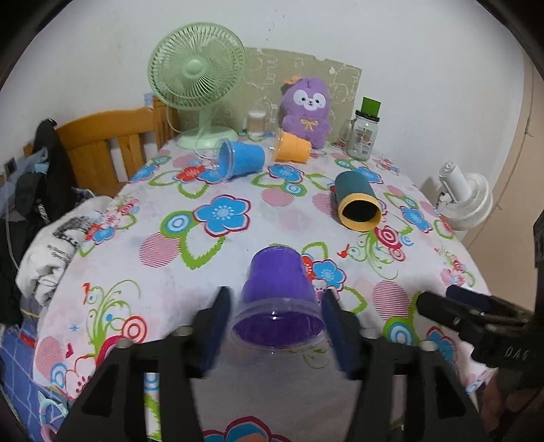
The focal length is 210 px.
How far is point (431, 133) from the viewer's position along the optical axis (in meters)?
0.585

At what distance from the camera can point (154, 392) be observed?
11.8cm

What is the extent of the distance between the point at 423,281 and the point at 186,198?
0.386 metres

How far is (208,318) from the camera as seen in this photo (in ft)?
0.272

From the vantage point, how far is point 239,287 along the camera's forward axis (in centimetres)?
21.2

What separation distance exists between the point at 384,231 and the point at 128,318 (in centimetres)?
37.1

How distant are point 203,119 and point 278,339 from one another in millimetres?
546

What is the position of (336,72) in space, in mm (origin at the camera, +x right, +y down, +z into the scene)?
(192, -506, 471)

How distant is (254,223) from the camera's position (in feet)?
0.941

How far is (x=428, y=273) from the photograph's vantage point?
25.1 cm

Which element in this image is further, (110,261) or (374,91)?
(374,91)

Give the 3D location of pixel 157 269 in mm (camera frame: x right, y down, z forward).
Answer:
(-134, 37, 211)

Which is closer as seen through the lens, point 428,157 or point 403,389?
point 403,389

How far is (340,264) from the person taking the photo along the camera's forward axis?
0.819 ft

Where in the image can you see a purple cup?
(277,292)

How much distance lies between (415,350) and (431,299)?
0.229 feet

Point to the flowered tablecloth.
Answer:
[177, 272]

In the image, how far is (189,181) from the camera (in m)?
0.354

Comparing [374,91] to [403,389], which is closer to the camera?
[403,389]
